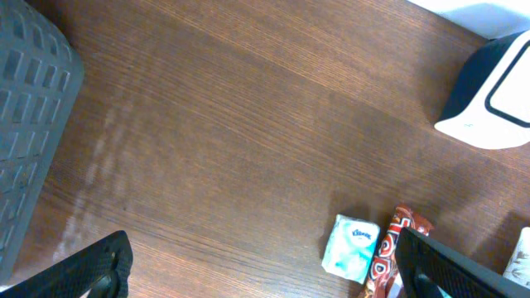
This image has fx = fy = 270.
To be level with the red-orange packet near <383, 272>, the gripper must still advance 16.4 cm.
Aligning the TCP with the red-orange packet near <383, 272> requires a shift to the right.
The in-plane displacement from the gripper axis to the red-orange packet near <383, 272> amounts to 14.9 cm to the right and 21.5 cm down.
